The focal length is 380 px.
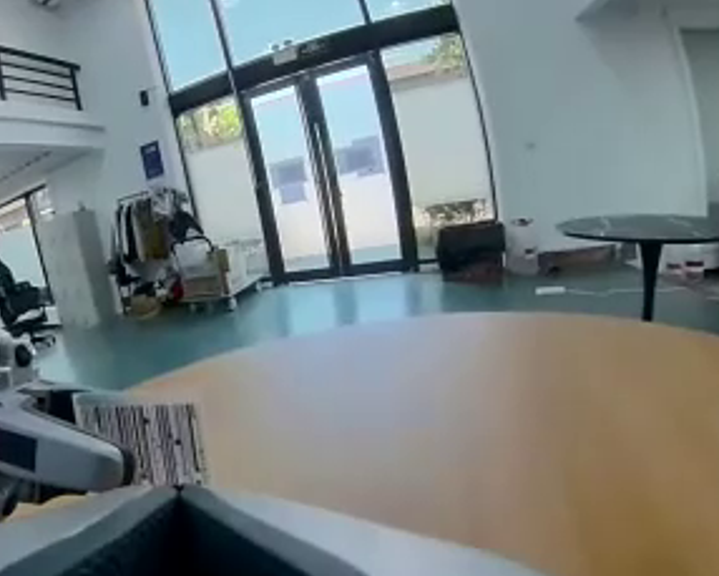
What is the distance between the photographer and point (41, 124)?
9.312 feet

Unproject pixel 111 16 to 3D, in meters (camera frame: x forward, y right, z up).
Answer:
(3.387, -2.618, 3.452)

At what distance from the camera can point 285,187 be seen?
409.7 cm

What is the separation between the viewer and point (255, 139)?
3.966 metres

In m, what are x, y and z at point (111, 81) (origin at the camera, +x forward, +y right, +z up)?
(3.605, -2.736, 2.629)

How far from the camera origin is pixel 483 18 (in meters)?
3.330

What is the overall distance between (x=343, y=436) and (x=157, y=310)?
3931 mm

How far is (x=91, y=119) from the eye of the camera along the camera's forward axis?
3.582 m

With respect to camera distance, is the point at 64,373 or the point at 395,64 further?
the point at 395,64

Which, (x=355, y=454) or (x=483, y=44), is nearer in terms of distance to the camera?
(x=355, y=454)

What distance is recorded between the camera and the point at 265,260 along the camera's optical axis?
4.299 metres

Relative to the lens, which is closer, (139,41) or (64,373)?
(64,373)

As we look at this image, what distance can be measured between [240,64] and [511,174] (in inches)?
115.18

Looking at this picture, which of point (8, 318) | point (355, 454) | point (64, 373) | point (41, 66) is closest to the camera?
point (355, 454)

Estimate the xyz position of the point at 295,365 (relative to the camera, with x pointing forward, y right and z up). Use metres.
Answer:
(0.532, -0.085, -0.110)

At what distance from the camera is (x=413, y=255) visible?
4124 mm

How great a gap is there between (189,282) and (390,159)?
2.365m

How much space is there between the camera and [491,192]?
3906mm

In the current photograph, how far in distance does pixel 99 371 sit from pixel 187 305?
5.282 feet

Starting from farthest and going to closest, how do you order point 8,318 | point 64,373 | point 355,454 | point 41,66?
1. point 8,318
2. point 41,66
3. point 64,373
4. point 355,454

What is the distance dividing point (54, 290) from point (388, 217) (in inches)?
172.32

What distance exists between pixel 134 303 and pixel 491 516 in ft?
13.861

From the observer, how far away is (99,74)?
11.734 ft
